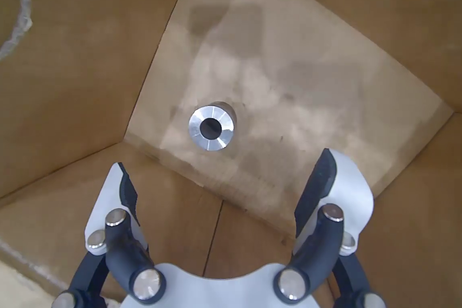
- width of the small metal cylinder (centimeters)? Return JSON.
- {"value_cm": 4.1}
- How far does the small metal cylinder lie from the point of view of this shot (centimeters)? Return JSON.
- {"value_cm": 17.4}
